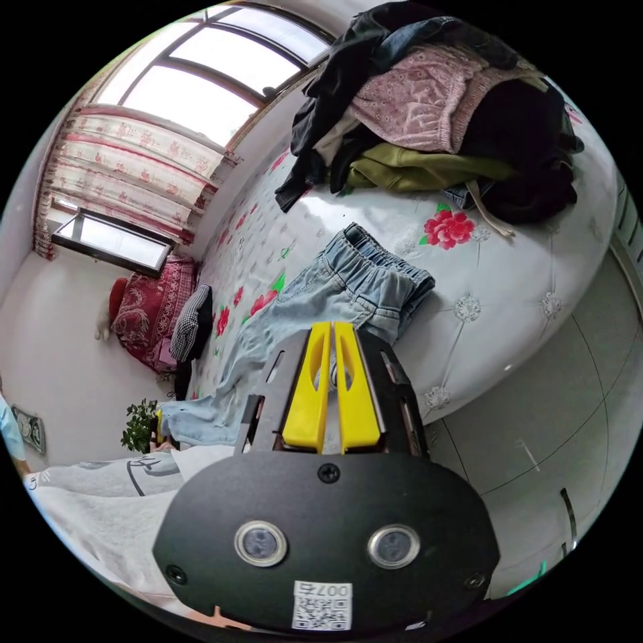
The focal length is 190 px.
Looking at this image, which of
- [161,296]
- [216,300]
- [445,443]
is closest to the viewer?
[445,443]

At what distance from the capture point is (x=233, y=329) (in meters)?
0.54

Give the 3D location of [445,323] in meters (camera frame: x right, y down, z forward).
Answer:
(0.125, -0.005, 0.168)

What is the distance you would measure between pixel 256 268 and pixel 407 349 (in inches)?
19.09

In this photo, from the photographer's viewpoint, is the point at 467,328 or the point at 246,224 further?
the point at 246,224

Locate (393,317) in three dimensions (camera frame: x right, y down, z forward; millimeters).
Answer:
(66, -10, 166)

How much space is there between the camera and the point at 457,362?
0.15 m

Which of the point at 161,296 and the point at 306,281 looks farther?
the point at 161,296

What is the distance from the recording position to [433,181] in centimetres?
17.4

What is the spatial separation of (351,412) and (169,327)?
1.43 meters

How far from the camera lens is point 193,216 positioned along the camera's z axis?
1125 millimetres

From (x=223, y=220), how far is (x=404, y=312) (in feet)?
5.37

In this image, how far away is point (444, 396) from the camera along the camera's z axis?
0.16 meters

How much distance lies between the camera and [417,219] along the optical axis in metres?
0.22

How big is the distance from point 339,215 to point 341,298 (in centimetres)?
22.5

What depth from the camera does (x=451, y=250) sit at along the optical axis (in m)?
0.18

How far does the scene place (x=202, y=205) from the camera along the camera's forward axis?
3.585ft

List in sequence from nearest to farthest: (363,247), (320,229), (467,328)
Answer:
(467,328)
(363,247)
(320,229)

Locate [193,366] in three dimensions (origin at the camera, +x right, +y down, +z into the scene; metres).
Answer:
(-0.662, 0.192, 0.820)

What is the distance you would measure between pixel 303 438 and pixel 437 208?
0.29 m

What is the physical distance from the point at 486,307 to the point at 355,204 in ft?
0.94

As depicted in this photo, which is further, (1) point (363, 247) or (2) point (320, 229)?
(2) point (320, 229)

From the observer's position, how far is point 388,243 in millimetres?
240
